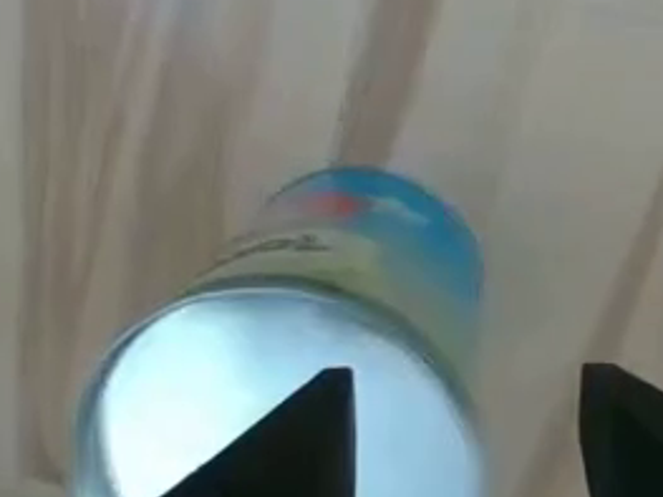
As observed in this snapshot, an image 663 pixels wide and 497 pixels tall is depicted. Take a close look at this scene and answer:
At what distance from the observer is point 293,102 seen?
0.708ft

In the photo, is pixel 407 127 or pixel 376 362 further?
pixel 407 127

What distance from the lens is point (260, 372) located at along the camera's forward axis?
0.130 metres

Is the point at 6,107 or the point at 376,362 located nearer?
the point at 376,362

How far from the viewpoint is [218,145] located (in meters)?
0.222

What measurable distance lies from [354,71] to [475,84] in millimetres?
31

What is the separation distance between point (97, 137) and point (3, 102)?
1.07 inches

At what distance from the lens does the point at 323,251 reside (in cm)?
14.6

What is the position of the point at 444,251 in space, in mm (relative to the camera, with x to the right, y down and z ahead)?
(26, 1, 185)

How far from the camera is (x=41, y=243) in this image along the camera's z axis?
238mm

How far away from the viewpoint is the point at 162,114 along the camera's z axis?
0.729ft

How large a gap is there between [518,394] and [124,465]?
0.418ft

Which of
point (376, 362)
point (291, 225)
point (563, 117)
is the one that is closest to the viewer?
point (376, 362)

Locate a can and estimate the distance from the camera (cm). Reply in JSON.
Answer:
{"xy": [238, 374], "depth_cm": 13.0}

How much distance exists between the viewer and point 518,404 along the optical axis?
229mm

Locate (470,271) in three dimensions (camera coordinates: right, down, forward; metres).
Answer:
(0.034, 0.006, 0.198)

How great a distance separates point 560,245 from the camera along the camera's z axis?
0.706 feet

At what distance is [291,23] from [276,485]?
159 mm
